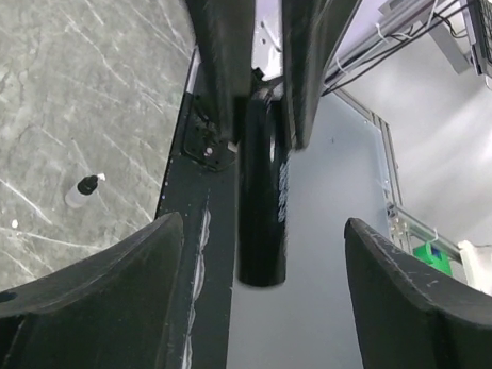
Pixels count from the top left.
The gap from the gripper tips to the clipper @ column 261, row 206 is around 0.016 m.
